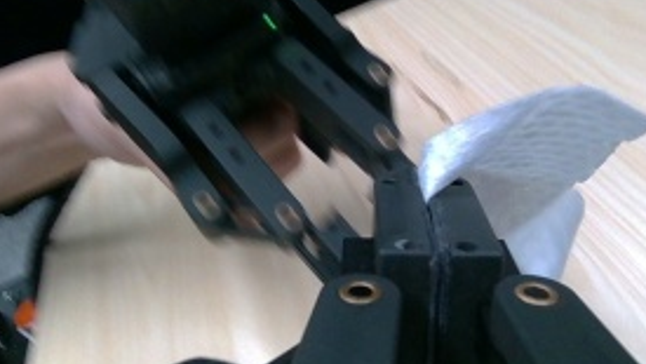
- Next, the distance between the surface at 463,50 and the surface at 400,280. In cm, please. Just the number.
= 32.2
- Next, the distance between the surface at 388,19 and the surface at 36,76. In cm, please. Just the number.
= 28.3
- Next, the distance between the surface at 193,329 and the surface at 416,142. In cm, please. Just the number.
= 16.2
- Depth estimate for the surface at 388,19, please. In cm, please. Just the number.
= 43.1
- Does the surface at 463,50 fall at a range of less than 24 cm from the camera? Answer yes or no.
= no
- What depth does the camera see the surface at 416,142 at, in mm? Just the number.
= 307
